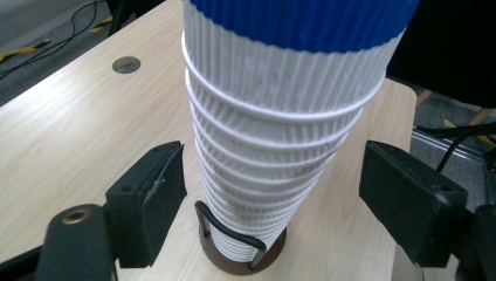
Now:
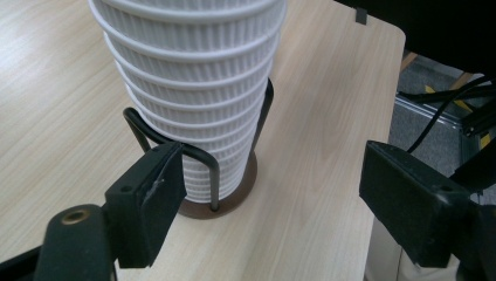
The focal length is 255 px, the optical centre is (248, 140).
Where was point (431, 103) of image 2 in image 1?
[451, 138]
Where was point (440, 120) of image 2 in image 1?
[461, 154]
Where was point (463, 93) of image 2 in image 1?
[486, 128]
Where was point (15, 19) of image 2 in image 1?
[89, 95]
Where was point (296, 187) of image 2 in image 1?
[320, 247]
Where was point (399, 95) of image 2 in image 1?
[418, 130]
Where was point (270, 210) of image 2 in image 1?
[298, 267]
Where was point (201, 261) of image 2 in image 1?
out of view
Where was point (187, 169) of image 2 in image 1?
[238, 245]
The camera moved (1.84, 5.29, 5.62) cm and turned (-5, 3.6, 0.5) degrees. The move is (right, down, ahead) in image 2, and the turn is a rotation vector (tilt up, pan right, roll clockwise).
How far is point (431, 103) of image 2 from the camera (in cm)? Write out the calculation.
Match in image 1: (451, 138)
Lens distortion: small
With the camera's turn undone = (451, 138) rotated by (5, -3.6, -0.5) degrees = (427, 115)
Shift in y = 115 - 103 = 12 px
Pixels from centre = 115 - 140 = -25 px
Depth = (focal length * move down - pixels from centre * move ahead) / shift = (255 * 5.29 - (-25) * 5.62) / 12 = (1348.95 - (-140.5)) / 12 = 1489.45 / 12 = 124.1 cm
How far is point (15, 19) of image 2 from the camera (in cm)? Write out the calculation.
Match in image 1: (89, 95)
Lens distortion: small
With the camera's turn undone = (89, 95) rotated by (5, -3.6, -0.5) degrees = (62, 71)
Shift in y = 71 - 19 = 52 px
Pixels from centre = 71 - 140 = -69 px
Depth = (focal length * move down - pixels from centre * move ahead) / shift = (255 * 5.29 - (-69) * 5.62) / 52 = (1348.95 - (-387.78)) / 52 = 1736.73 / 52 = 33.4 cm
